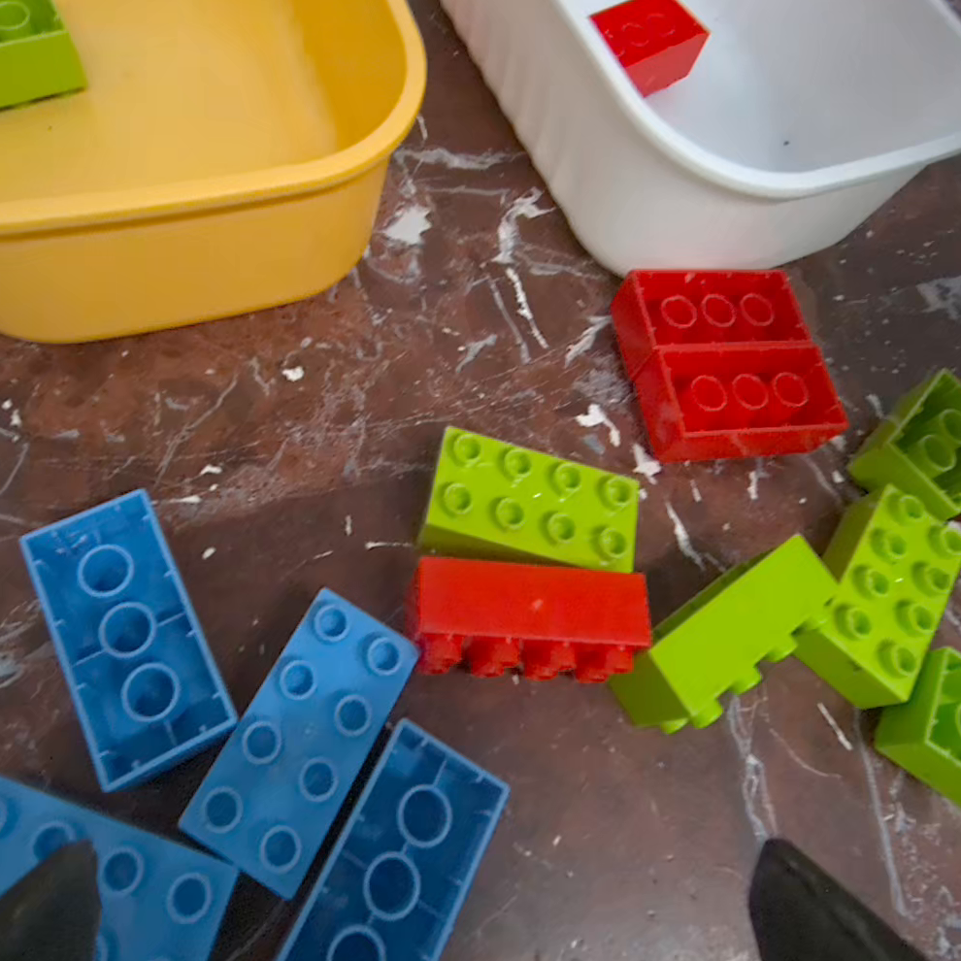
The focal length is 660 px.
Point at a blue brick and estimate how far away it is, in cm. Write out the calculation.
Location: (301, 737)
Opposite edges: (249, 709), (356, 775)
Apparent span = sqrt((356 - 249)**2 + (775 - 709)**2) = 126 px
Real span ~ 3.1 cm
Depth = focal length * real span / apparent span = 660 * 3.1 / 126 = 16.2 cm
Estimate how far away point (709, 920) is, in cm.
18.3
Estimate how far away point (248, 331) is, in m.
0.226
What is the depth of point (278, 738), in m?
0.158
